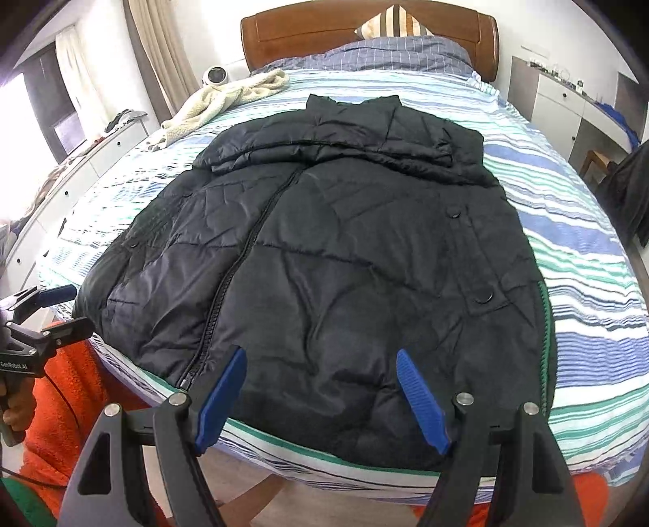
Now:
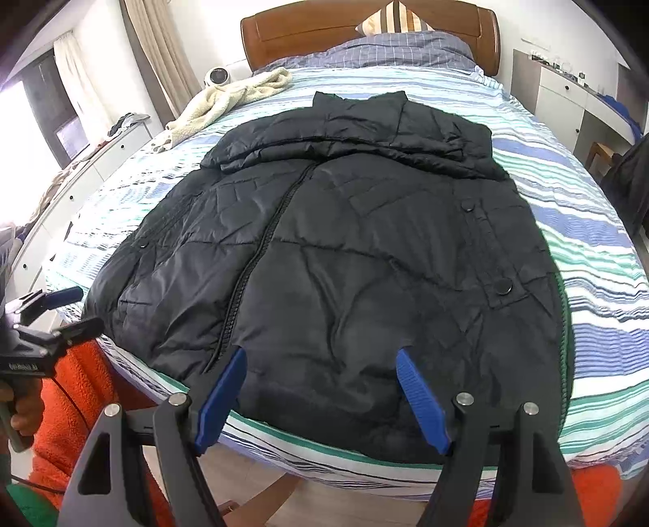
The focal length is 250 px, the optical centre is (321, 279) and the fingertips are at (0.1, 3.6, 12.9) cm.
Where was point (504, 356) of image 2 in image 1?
[481, 364]
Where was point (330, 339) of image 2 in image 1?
[306, 343]
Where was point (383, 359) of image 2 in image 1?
[356, 364]
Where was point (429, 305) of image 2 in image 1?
[406, 311]
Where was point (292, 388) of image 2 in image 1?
[266, 390]
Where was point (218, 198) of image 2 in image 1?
[207, 199]
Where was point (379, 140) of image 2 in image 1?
[368, 144]
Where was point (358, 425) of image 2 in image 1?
[329, 427]
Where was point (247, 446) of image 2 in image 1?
[228, 445]
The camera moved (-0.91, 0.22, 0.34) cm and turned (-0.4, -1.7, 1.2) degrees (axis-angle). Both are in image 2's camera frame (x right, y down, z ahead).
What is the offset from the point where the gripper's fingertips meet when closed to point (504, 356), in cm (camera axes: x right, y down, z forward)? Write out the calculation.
Match in image 1: (481, 364)
Lens distortion: too large to triangulate
Depth by eye ≈ 10.5 cm
Right of the camera ≈ 10.0 cm
Down from the camera ≈ 4.3 cm
Offset = (right, down, depth) - fingertips = (10.0, 4.3, 10.5) - (0.1, 3.6, 12.9) = (9.9, 0.7, -2.4) cm
If I closed now, would that point be between the fingertips? no
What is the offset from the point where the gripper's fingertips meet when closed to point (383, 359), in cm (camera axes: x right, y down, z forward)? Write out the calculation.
Match in image 1: (356, 364)
Lens distortion: small
Corrected for the turn = (356, 364) rotated by (0.4, 1.7, -1.2) degrees = (365, 362)
Disparity in x = 365 - 383 = -18 px
Pixels from centre = 365 - 321 = 44 px
Depth = (focal length × move right - pixels from centre × move ahead) / disparity = (250 × (-0.91) - 44 × 0.34) / (-18) = (-227.5 - 14.96) / (-18) = -242.46 / (-18) = 13.5 cm
Right of the camera ≈ 3.5 cm
Down from the camera ≈ 4.6 cm
Offset = (right, down, depth) - fingertips = (3.5, 4.6, 13.5) - (0.1, 3.6, 12.9) = (3.4, 1.0, 0.6) cm
If I closed now, would that point be between the fingertips? maybe
